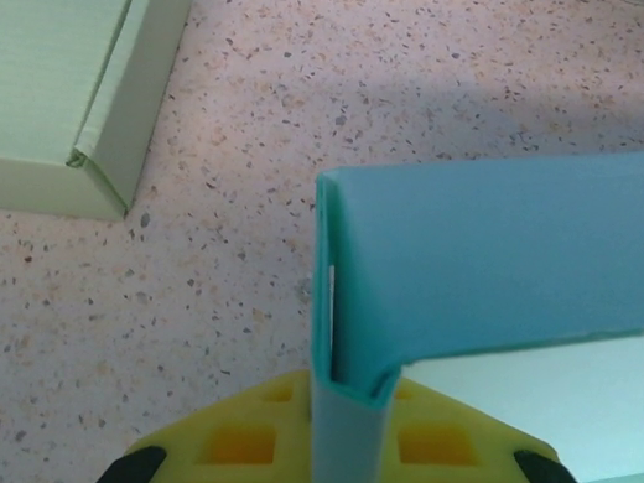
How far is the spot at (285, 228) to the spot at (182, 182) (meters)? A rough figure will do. It's about 0.04 m.
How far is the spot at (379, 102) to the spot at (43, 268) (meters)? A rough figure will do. It's about 0.14 m.
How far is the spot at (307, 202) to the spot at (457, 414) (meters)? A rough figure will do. It's about 0.12 m.
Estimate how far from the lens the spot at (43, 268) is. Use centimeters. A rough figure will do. Maybe 17 cm.
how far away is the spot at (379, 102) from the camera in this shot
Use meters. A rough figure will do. That's 0.20 m.
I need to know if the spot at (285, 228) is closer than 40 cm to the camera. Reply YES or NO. YES
